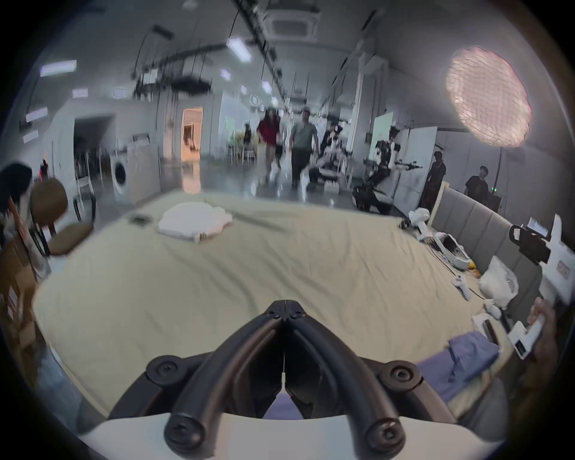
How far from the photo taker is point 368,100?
413.6 centimetres

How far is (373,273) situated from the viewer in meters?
0.494

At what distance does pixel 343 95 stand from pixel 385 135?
3.981 meters

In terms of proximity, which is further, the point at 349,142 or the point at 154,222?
the point at 349,142

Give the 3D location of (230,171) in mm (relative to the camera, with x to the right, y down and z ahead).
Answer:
(-1495, -1529, 4068)

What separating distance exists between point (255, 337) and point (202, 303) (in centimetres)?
31.9

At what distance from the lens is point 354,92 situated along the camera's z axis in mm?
4776

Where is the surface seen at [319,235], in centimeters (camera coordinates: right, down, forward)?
(12.6, 1.8, 67.2)

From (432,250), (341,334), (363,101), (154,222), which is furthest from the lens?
(363,101)

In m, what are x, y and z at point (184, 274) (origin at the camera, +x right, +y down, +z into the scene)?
(-0.265, 0.113, 0.375)

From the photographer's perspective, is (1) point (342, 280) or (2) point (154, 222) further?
(2) point (154, 222)

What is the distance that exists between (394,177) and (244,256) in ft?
12.615

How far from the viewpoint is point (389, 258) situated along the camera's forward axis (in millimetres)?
583

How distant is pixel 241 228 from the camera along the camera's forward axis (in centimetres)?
62.9

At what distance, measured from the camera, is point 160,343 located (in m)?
0.209

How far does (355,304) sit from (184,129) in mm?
7695

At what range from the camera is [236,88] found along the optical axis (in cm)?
499.4

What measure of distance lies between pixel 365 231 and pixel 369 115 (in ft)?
18.960

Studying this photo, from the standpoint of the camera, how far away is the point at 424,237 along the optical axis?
0.767 meters

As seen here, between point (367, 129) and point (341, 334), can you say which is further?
point (367, 129)

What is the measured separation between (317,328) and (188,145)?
7.574 metres

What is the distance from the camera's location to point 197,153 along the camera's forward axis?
224.95 inches

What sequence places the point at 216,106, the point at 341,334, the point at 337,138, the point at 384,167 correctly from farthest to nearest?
the point at 216,106
the point at 337,138
the point at 384,167
the point at 341,334
